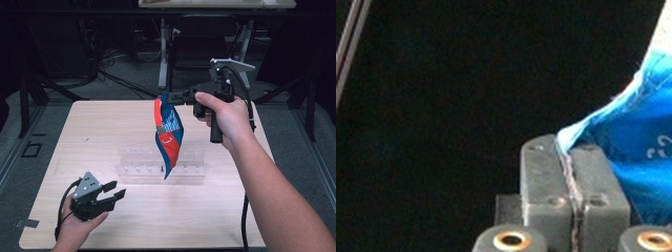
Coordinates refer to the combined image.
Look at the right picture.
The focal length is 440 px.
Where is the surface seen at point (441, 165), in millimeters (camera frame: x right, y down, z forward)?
(-163, 103, 1136)

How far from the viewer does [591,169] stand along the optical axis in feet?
0.313

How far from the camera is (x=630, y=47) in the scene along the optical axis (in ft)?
3.901

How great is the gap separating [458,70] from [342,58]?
0.882 ft

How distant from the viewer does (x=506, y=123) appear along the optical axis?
1155mm

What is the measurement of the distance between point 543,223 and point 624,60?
3.863ft

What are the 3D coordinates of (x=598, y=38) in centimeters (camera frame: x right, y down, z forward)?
(25.3, -23.0, 115.7)

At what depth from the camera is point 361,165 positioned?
1075mm

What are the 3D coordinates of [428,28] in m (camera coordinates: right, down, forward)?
(-0.177, -0.230, 1.049)

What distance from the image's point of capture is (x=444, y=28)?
1059mm

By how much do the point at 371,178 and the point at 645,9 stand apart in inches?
33.27

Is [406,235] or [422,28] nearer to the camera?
[422,28]

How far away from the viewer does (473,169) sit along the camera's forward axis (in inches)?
45.79

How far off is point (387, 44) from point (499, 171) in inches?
17.06

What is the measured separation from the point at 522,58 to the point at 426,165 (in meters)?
0.368

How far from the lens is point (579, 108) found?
1200 millimetres

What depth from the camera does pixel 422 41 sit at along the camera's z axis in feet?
3.449

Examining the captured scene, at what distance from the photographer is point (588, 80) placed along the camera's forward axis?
1.183 meters

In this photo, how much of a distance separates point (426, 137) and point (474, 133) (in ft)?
0.406
